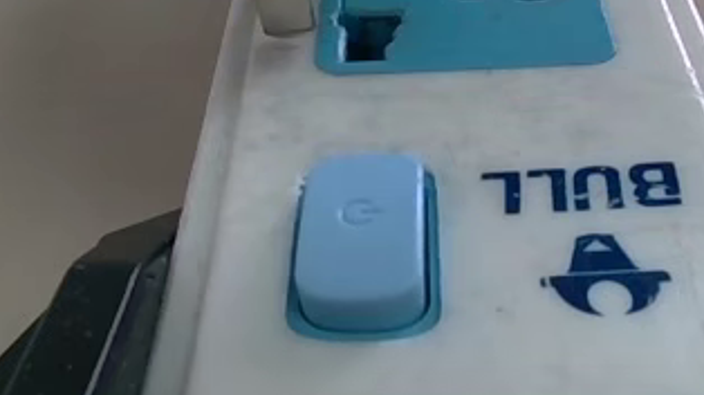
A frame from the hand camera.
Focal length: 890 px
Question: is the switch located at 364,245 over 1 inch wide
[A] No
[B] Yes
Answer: [A] No

